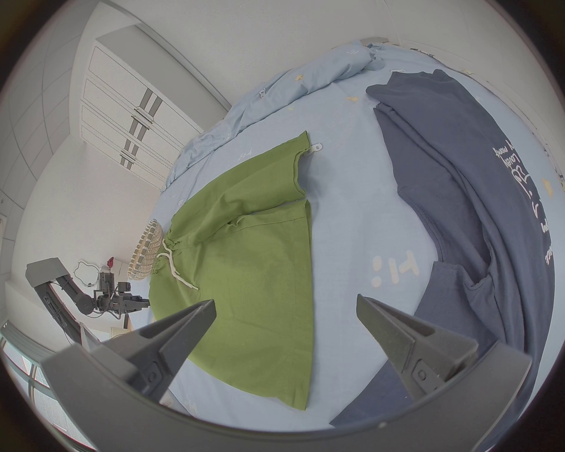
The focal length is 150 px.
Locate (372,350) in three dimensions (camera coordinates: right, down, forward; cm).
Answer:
(8.8, 11.9, 10.7)

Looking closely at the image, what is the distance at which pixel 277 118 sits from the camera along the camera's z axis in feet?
1.443

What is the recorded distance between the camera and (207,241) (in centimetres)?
30.3

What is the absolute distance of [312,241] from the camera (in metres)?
0.194

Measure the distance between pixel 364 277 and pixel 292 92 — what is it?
0.599m

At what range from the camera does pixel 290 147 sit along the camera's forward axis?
11.99 inches

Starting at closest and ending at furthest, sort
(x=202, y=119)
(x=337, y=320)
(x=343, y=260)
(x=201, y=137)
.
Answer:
(x=337, y=320)
(x=343, y=260)
(x=201, y=137)
(x=202, y=119)

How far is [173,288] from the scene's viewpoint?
303 millimetres

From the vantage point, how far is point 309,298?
0.159m

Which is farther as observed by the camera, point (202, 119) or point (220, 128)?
point (202, 119)

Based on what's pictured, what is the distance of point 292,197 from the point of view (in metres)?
0.207

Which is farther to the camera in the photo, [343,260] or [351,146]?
[351,146]

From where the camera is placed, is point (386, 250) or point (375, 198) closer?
point (386, 250)

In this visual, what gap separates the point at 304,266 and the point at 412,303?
0.404 feet

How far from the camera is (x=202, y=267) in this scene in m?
0.287

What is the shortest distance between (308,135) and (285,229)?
23.1 cm

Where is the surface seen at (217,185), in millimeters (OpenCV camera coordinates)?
(-160, -101, 355)

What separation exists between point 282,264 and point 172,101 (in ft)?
4.967

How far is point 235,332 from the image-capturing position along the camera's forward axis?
7.23 inches

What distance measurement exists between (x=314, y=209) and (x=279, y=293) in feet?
0.401

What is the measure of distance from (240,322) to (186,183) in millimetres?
750

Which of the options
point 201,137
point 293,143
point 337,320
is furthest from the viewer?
point 201,137

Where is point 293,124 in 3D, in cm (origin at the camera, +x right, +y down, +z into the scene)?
(3.2, -27.7, 36.5)
